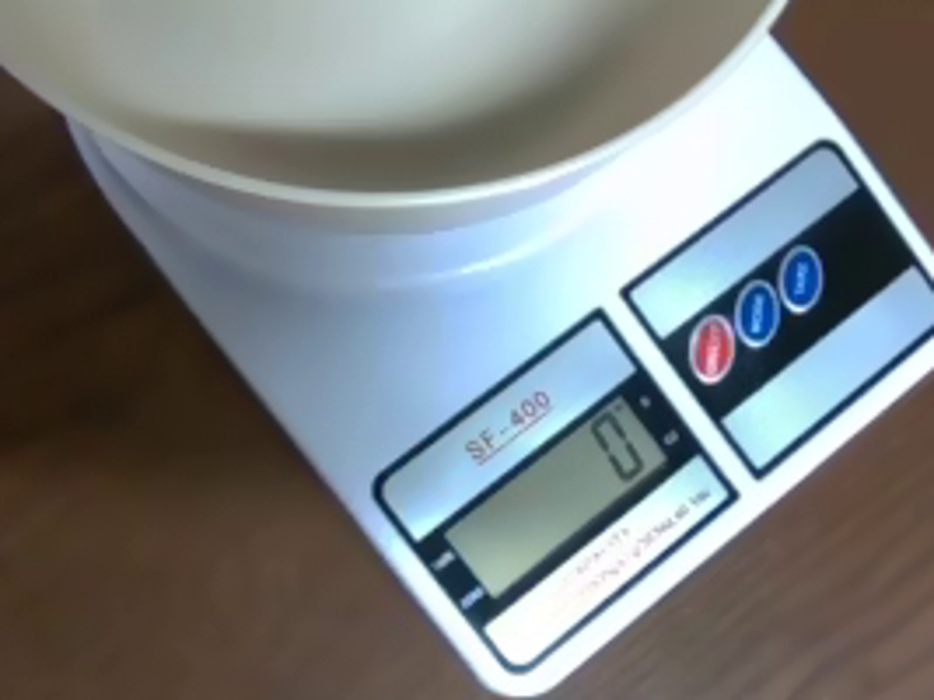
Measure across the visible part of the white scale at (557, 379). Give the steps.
True span ≈ 15.0 cm
Edges: (288, 428), (779, 51)
Apparent span = √((779 - 288)² + (428 - 51)²) = 619 px
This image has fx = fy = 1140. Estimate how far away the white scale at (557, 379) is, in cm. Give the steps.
Depth = focal length · true span / apparent span = 1140 · 15.0 / 619 = 27.6 cm
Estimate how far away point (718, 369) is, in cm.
27.0
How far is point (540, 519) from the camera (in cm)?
25.8
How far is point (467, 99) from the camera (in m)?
0.248
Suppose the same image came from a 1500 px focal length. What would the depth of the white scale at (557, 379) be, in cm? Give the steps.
Depth = focal length · true span / apparent span = 1500 · 15.0 / 619 = 36.3 cm
